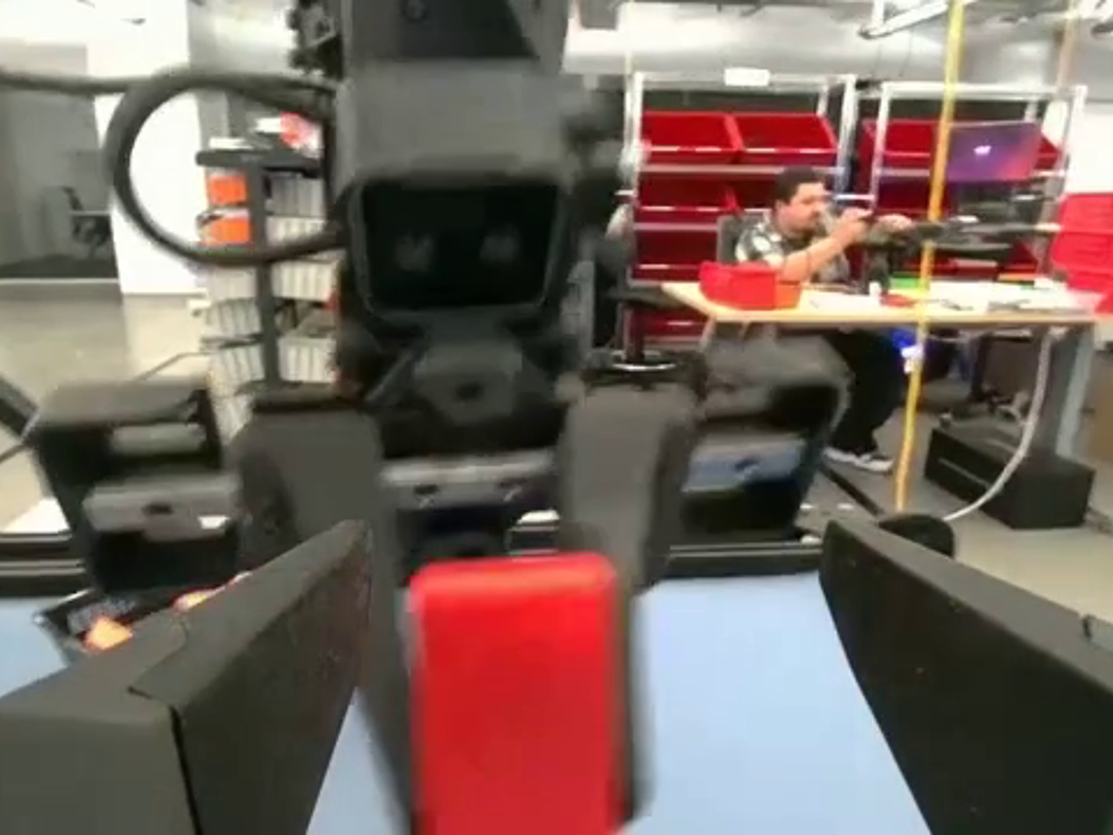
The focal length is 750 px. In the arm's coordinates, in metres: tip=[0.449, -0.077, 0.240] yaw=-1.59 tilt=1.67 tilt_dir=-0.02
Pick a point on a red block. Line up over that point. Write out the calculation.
Red block: at (518, 645)
Going straight down, the gripper lands at: (597, 580)
Gap right in the picture ≈ -0.012 m
Gap up in the picture ≈ -0.005 m
Picture right, in the arm's axes = (cos(yaw), sin(yaw)) = (cos(-1.59), sin(-1.59)) = (-0.019, -1.000)
Picture up, in the arm's axes = (-sin(yaw), cos(yaw)) = (1.000, -0.019)
Move = gap right × picture right + gap up × picture up = -0.012 × (-0.019, -1.000) + (-0.005) × (1.000, -0.019) = (-0.005, 0.012) m
New position = tip + move = (0.449, -0.077) + (-0.005, 0.012) = (0.444, -0.065) m
Length of the move = √((-0.005)² + 0.012²) = 0.013 m
Lined up before the move (within 0.02 m)? 0.013 < 0.02, so yes
